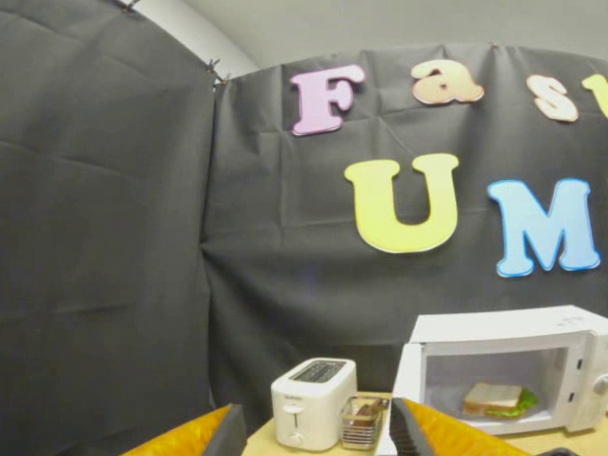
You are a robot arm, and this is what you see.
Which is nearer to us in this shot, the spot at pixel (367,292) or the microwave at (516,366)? microwave at (516,366)
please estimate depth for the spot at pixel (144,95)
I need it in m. 0.886
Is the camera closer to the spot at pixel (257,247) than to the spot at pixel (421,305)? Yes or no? no
